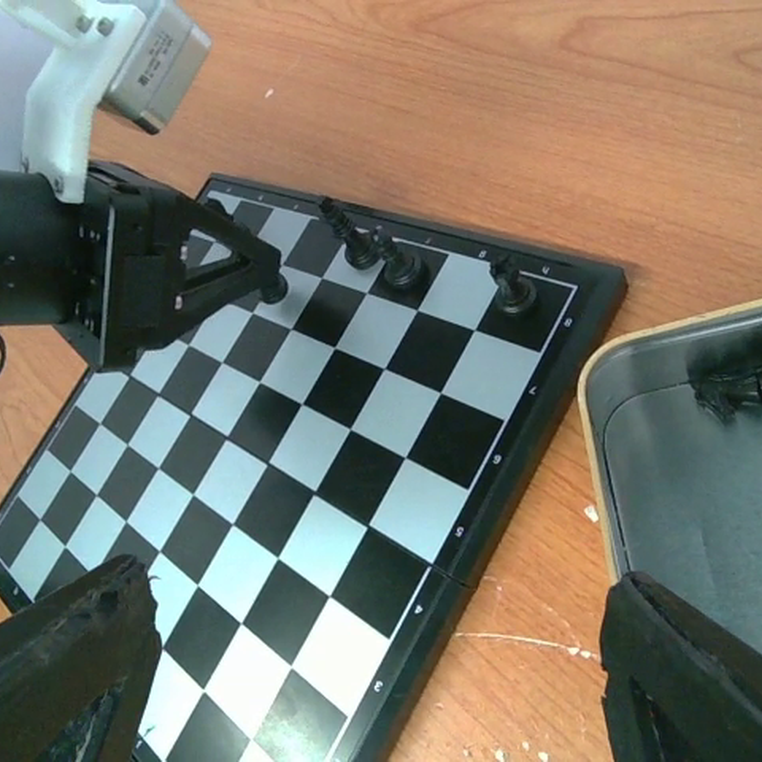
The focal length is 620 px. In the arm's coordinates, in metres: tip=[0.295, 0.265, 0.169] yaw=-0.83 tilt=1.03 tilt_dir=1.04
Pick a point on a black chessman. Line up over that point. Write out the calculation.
Black chessman: at (515, 300)
Spot straight below the gripper: (579, 649)
Error right in the picture ≈ -0.002 m
Error up in the picture ≈ 0.132 m
Picture right, in the arm's axes = (cos(yaw), sin(yaw)) = (cos(-0.83), sin(-0.83)) = (0.675, -0.738)
Picture up, in the arm's axes = (-sin(yaw), cos(yaw)) = (0.738, 0.675)
Move = error right × picture right + error up × picture up = -0.002 × (0.675, -0.738) + 0.132 × (0.738, 0.675) = (0.096, 0.091) m
Target = tip + move = (0.295, 0.265) + (0.096, 0.091) = (0.391, 0.356) m
Length of the move = √(0.096² + 0.091²) = 0.132 m
Lined up before the move (within 0.02 m)? 0.132 ≥ 0.02, so no
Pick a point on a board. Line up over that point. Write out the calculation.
Board: at (315, 467)
Spot straight below the gripper: (579, 649)
Error right in the picture ≈ -0.103 m
Error up in the picture ≈ 0.078 m
Picture right, in the arm's axes = (cos(yaw), sin(yaw)) = (cos(-0.83), sin(-0.83)) = (0.675, -0.738)
Picture up, in the arm's axes = (-sin(yaw), cos(yaw)) = (0.738, 0.675)
Move = error right × picture right + error up × picture up = -0.103 × (0.675, -0.738) + 0.078 × (0.738, 0.675) = (-0.012, 0.129) m
Target = tip + move = (0.295, 0.265) + (-0.012, 0.129) = (0.283, 0.394) m
Length of the move = √((-0.012)² + 0.129²) = 0.130 m
Lined up before the move (within 0.02 m)? 0.130 ≥ 0.02, so no
